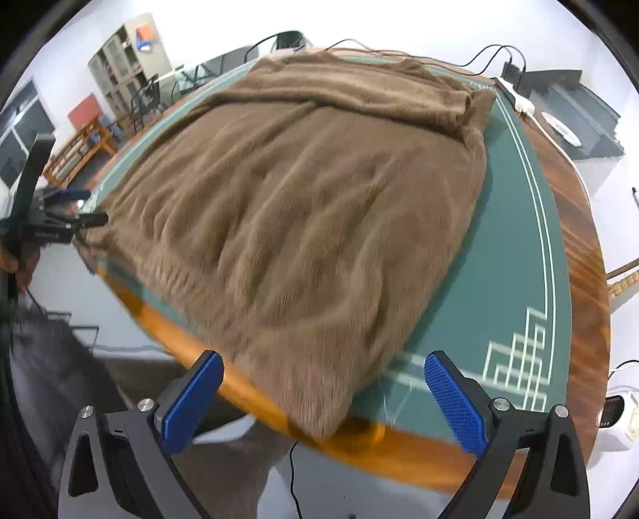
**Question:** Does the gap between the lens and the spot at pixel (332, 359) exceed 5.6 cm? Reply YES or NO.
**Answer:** YES

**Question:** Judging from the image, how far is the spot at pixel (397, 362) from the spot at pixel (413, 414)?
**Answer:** About 3.5 cm

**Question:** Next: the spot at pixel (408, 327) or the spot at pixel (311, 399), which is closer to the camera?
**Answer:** The spot at pixel (311, 399)

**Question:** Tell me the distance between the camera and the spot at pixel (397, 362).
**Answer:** About 14.1 cm

